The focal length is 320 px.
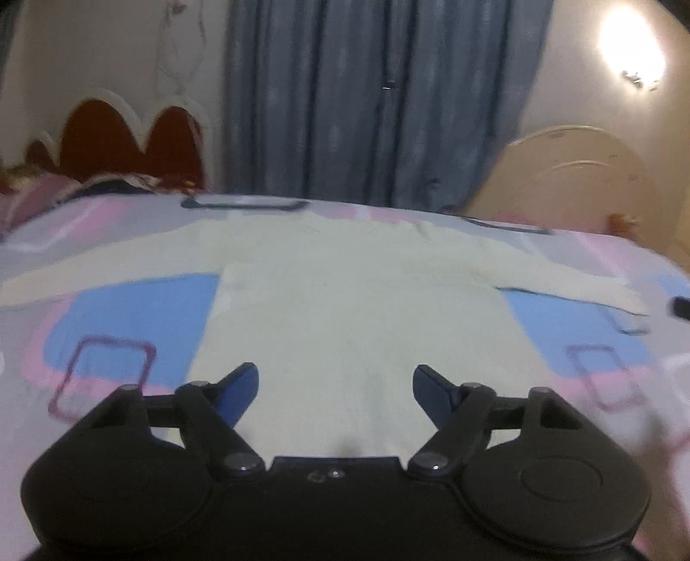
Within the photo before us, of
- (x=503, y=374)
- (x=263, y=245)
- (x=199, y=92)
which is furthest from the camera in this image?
(x=199, y=92)

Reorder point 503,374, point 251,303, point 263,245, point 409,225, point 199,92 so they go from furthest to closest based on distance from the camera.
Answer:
point 199,92, point 409,225, point 263,245, point 251,303, point 503,374

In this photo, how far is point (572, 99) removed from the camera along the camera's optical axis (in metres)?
1.073

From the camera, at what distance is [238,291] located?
0.362 m

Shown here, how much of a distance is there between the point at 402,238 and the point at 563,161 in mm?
1470

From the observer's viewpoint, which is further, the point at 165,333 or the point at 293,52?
the point at 293,52

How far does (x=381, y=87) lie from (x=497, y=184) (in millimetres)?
721

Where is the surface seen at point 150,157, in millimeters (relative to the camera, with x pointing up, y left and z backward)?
(654, 902, -1264)

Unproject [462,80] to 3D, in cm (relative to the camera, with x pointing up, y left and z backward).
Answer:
(90.0, -53.8, -106.7)

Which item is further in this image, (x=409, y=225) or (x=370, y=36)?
(x=370, y=36)

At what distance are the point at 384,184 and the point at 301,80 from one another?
594 millimetres

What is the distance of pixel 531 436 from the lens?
0.204 feet

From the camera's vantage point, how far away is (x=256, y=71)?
1.058 meters

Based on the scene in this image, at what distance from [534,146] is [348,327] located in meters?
1.536

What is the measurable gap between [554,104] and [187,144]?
5.906ft

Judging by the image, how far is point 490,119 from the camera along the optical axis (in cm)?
115.9

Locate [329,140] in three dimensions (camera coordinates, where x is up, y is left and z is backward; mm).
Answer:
(653, 31, -1268)

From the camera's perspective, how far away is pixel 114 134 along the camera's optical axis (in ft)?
3.863

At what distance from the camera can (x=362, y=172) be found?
1.387 m

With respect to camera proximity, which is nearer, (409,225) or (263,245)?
(263,245)

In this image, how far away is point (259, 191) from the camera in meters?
1.363

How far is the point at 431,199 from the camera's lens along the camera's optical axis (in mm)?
1329

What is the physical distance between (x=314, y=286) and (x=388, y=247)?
0.150 meters
